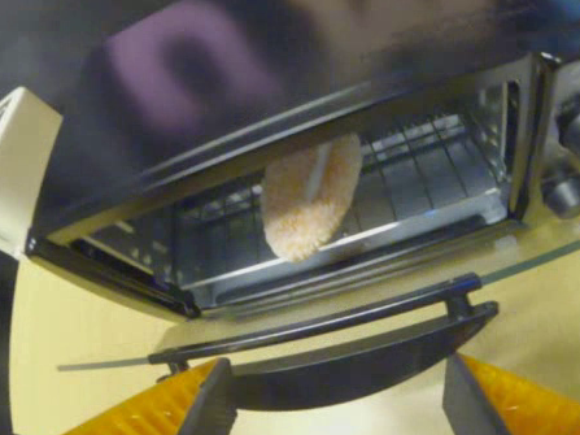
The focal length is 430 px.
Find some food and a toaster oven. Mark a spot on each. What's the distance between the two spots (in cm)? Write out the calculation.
Food: at (309, 185), depth ~ 25.0 cm
Toaster oven: at (401, 39), depth ~ 17.7 cm
Difference across the image ~ 8.5 cm
Depth difference = 25.0 - 17.7 = 7.3 cm
Total distance = sqrt(difference across the image**2 + depth difference**2) = sqrt(8.5**2 + 7.3**2) = 11.2 cm
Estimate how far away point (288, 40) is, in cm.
20.1
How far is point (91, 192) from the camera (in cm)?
18.7
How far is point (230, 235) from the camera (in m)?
0.331
